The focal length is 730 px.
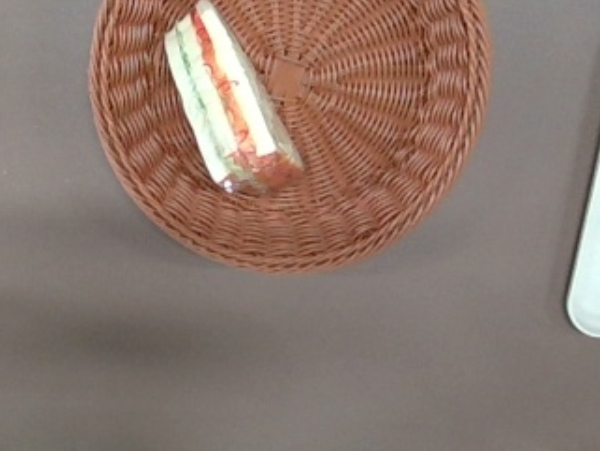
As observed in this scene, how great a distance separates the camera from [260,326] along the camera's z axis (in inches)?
25.41

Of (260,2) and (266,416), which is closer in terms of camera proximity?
(260,2)

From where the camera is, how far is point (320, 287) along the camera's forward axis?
640 millimetres

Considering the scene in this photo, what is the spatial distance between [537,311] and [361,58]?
0.892ft

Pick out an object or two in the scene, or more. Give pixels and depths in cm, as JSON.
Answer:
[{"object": "sandwich", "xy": [232, 100], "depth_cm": 49.7}]

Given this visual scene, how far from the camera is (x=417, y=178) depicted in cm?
58.0

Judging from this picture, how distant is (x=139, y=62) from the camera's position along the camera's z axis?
0.564m

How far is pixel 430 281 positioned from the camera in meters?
0.643

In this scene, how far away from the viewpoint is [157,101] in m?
0.582

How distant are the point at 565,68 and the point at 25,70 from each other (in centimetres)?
43.5

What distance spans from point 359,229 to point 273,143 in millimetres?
135

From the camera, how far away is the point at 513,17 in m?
0.594

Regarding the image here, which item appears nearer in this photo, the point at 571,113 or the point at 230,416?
the point at 571,113

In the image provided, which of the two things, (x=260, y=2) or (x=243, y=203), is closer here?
(x=260, y=2)

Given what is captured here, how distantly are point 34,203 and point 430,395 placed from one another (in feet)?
1.294

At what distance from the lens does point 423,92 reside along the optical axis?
587 mm

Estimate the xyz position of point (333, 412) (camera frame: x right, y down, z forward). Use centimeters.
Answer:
(3.0, 17.4, 67.0)

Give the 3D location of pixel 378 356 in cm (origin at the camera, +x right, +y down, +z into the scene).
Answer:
(7.0, 11.9, 65.8)
